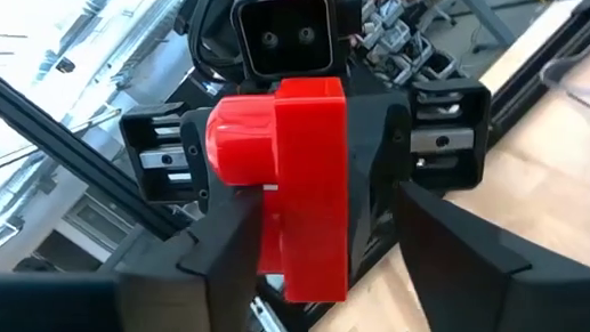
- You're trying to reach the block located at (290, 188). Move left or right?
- Left!
